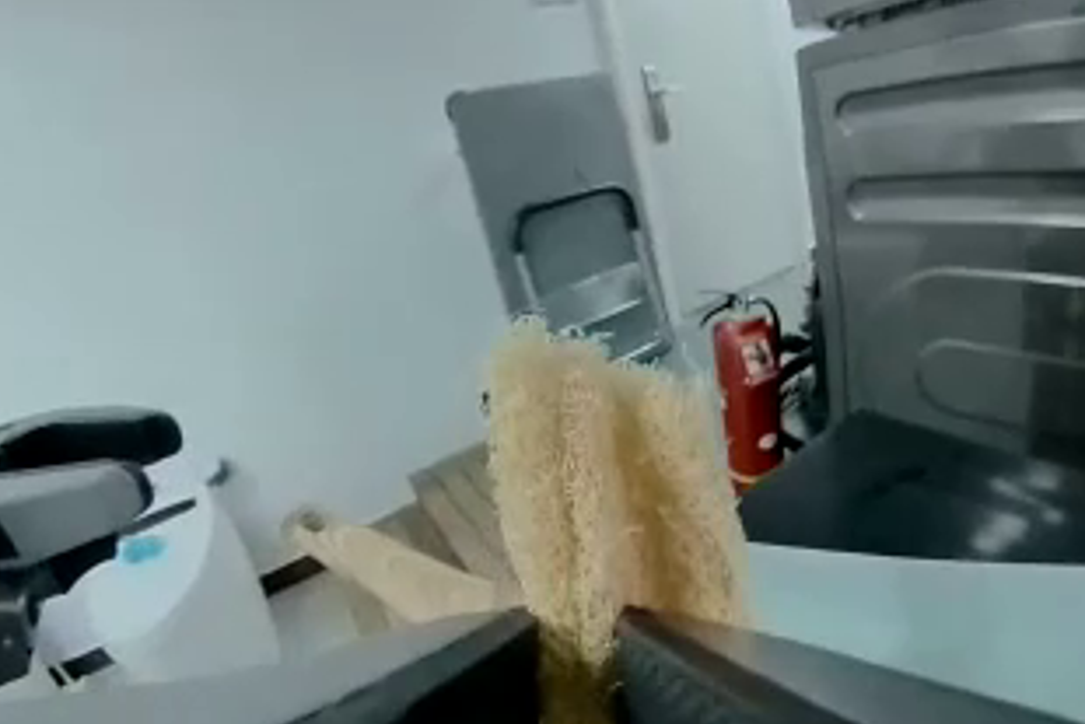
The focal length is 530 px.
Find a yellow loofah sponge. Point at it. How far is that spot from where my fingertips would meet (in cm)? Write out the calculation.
Where the fingertips would meet: at (548, 602), depth ~ 10.7 cm
Yellow loofah sponge: at (610, 470), depth ~ 10.9 cm
Ahead = object depth - fingertip depth = 10.9 - 10.7 = 0.2 cm
Right of the fingertips ~ 1.3 cm
Down from the fingertips ~ -2.9 cm
Total distance = sqrt(ahead**2 + right**2 + down**2) = sqrt(0.2**2 + 1.3**2 + (-2.9)**2) = 3.2 cm
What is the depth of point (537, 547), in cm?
10.7
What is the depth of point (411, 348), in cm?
180.9
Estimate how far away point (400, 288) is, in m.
1.753
